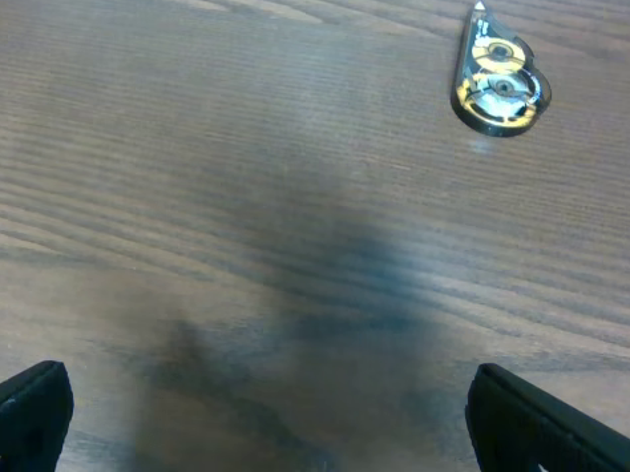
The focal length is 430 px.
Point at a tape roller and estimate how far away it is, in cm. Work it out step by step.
Location: (500, 88)
Edges: (461, 50), (534, 120)
Size in the image = sqrt((534 - 461)^2 + (120 - 50)^2) = 101 px
True size: about 5.6 cm
Distance from the camera = focal length * true size / size in the image = 430 * 5.6 / 101 = 23.8 cm
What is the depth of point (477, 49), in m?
0.238
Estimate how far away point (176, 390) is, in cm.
16.9
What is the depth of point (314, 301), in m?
0.185
